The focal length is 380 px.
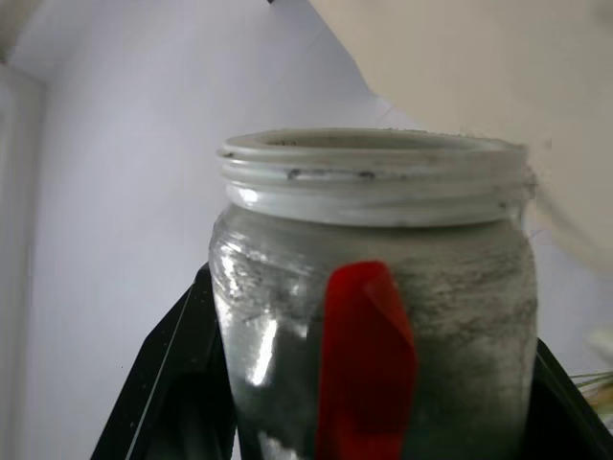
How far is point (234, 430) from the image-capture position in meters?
0.068

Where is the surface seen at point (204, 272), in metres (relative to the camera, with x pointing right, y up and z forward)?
(-0.021, -0.008, 0.077)

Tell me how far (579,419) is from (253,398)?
0.171 ft

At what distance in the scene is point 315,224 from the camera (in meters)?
0.059

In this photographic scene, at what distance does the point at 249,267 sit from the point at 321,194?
16mm

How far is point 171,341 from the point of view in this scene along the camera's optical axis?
0.209ft

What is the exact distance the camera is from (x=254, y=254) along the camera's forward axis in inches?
2.33

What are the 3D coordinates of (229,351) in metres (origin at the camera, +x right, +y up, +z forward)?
(-0.012, -0.020, 0.062)

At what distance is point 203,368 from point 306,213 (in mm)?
29

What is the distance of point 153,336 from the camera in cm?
6.6

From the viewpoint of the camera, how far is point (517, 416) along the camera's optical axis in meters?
0.062

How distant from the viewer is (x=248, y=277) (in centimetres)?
5.9

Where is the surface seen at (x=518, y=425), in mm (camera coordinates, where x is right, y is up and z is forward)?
(36, -33, 63)

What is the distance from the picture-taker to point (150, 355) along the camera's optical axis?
0.062 m

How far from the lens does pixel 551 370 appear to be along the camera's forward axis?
0.214 feet

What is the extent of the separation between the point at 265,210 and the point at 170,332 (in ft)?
0.090
